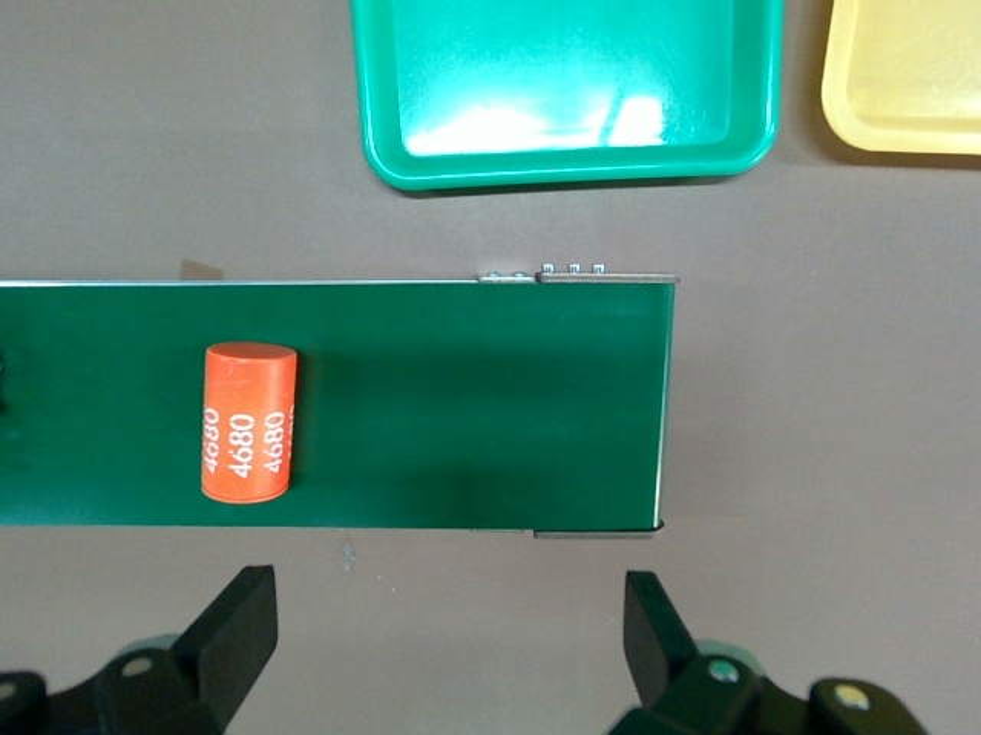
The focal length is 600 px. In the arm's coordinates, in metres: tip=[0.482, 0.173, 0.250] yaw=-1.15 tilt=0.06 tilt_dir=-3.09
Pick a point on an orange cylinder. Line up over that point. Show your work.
Orange cylinder: at (250, 375)
Spot straight below the gripper: (479, 417)
Error right in the image ≈ -0.118 m
Error up in the image ≈ 0.032 m
Image right, in the arm's axes = (cos(yaw), sin(yaw)) = (cos(-1.15), sin(-1.15)) = (0.408, -0.913)
Image up, in the arm's axes = (-sin(yaw), cos(yaw)) = (0.913, 0.408)
Move = error right · image right + error up · image up = -0.118 · (0.408, -0.913) + 0.032 · (0.913, 0.408) = (-0.019, 0.121) m
Goal = tip + move = (0.482, 0.173) + (-0.019, 0.121) = (0.463, 0.294) m
Distance to move = √((-0.019)² + 0.121²) = 0.122 m
Already lined up (within 0.02 m)? 0.122 ≥ 0.02, so no
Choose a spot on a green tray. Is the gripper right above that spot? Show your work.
Green tray: at (465, 405)
Spot straight below the gripper: (479, 417)
Error right in the image ≈ -0.008 m
Error up in the image ≈ 0.007 m
Image right, in the arm's axes = (cos(yaw), sin(yaw)) = (cos(-1.15), sin(-1.15)) = (0.408, -0.913)
Image up, in the arm's axes = (-sin(yaw), cos(yaw)) = (0.913, 0.408)
Move = error right · image right + error up · image up = -0.008 · (0.408, -0.913) + 0.007 · (0.913, 0.408) = (0.003, 0.010) m
Goal = tip + move = (0.482, 0.173) + (0.003, 0.010) = (0.485, 0.183) m
Distance to move = √(0.003² + 0.010²) = 0.010 m
Lined up (within 0.02 m)? 0.010 < 0.02, so yes
